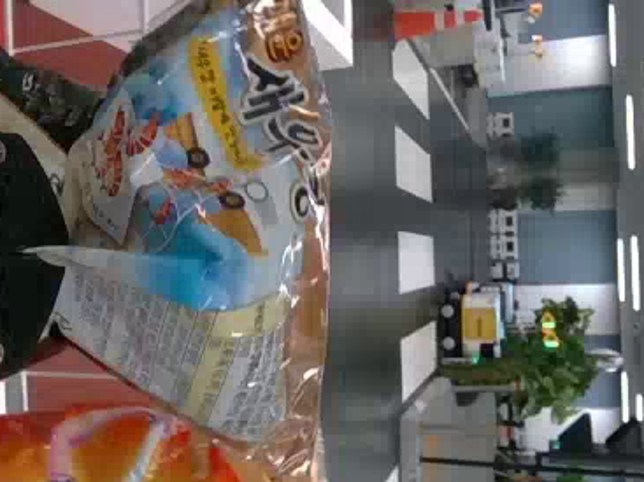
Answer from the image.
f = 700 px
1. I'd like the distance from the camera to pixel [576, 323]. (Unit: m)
About 7.544 meters.
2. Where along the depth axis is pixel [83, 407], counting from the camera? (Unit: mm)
About 285 millimeters.
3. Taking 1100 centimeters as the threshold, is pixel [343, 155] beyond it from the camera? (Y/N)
N.
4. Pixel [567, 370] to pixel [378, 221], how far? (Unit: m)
About 3.178 meters.
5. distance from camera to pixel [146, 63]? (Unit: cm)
About 17.1 centimeters.
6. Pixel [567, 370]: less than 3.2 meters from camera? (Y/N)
N.
